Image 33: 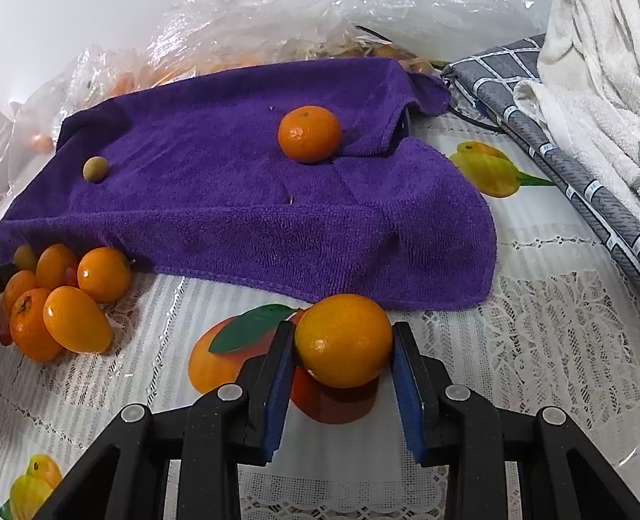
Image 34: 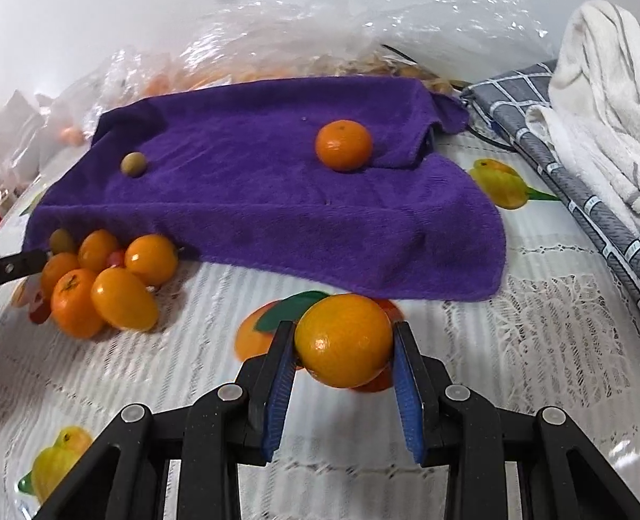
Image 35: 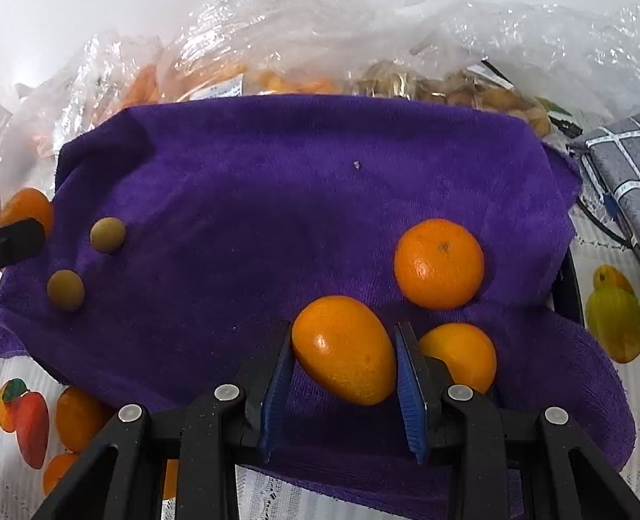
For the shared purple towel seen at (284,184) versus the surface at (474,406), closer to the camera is the surface at (474,406).
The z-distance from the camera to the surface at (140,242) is 190 millimeters.
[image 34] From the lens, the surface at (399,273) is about 155 millimeters away.
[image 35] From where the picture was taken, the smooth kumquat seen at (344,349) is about 100 millimeters away.
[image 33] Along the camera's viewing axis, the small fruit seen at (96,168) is 231 millimeters out.
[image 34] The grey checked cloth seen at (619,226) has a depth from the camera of 137 millimeters.
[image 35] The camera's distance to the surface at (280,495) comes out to 111 millimeters.
